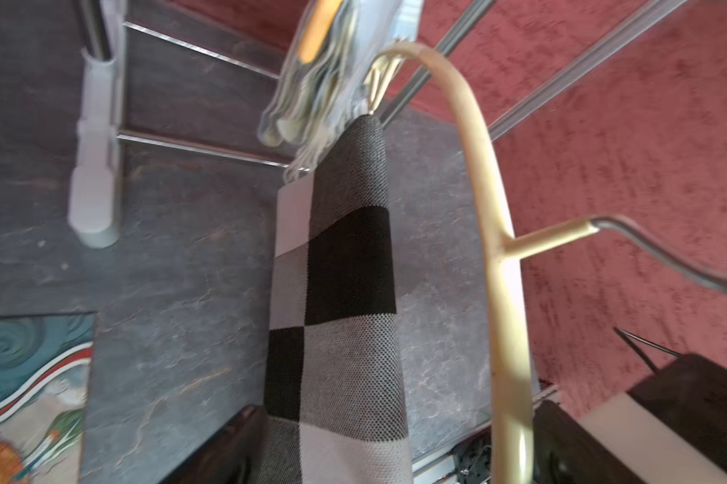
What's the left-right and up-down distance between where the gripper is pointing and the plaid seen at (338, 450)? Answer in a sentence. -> Shift 0.043 m left and 0.119 m down.
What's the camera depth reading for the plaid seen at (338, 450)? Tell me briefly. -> About 0.202 m.
